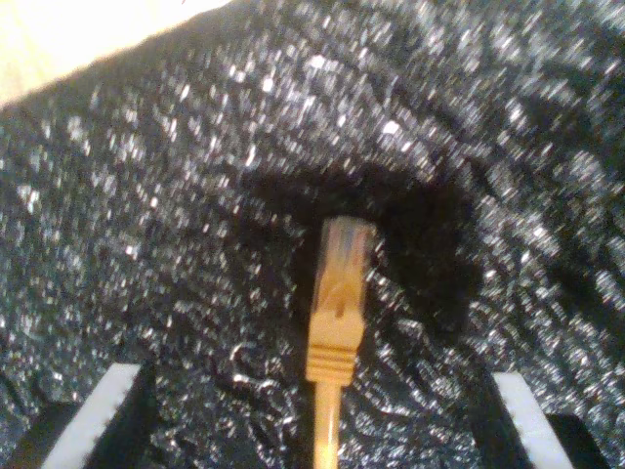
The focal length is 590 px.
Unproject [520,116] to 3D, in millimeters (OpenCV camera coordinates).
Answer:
(47, -27, 139)

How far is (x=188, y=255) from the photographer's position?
14.1 centimetres

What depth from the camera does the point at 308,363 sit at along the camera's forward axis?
13.9cm

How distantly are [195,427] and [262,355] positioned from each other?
0.086 feet

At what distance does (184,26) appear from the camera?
0.429ft

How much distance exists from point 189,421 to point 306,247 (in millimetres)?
54

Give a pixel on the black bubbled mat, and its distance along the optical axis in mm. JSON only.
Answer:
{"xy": [147, 195], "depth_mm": 136}

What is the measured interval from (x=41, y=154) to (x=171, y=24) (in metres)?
0.041

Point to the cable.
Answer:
(334,294)

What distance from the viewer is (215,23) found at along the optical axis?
0.428 feet

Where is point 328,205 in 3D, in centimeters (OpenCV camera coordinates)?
(0.2, -0.6, 14.1)

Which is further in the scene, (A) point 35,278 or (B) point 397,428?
(B) point 397,428

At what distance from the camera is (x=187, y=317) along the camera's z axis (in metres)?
0.144

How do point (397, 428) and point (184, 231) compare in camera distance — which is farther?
point (397, 428)

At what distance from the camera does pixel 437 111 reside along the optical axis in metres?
0.137

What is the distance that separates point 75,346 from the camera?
14.3 cm

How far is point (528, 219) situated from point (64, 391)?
120 millimetres

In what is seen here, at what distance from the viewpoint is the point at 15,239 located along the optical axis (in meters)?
0.135
